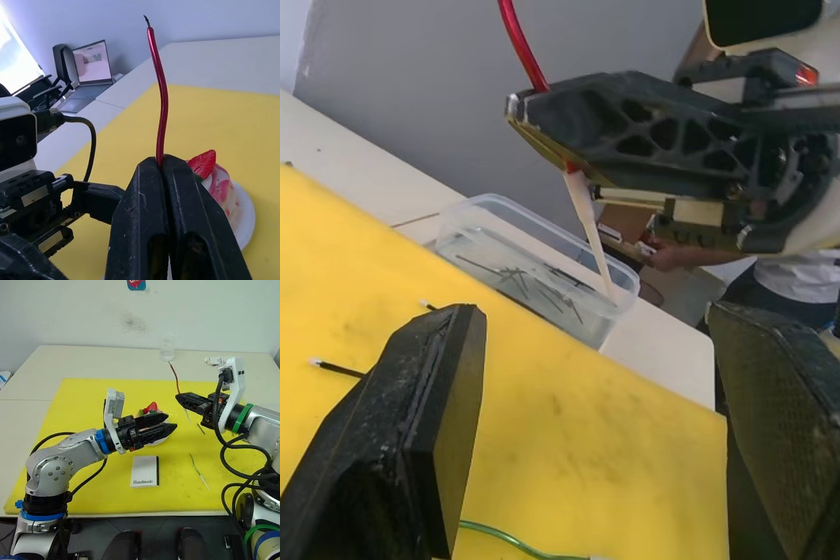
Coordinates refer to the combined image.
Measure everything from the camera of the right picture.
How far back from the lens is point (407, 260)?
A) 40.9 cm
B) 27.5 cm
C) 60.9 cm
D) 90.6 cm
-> A) 40.9 cm
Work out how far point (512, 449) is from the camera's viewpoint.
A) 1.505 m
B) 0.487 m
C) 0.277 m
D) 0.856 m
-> C) 0.277 m
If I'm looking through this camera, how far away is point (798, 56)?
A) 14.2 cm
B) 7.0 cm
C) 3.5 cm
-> A) 14.2 cm
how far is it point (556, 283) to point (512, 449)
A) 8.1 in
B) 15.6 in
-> A) 8.1 in
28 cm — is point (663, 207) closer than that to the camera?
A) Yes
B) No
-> A) Yes
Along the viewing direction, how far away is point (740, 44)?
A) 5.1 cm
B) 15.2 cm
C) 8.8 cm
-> B) 15.2 cm
